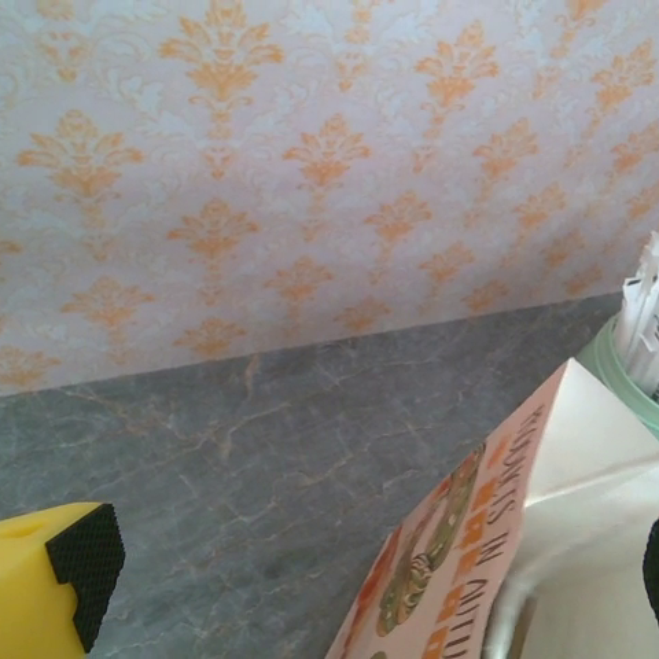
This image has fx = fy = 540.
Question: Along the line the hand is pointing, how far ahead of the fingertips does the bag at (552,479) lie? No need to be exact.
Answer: 8 cm.

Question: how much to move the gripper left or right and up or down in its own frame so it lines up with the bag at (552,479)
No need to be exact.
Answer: It's 6 cm to the right and 6 cm down.

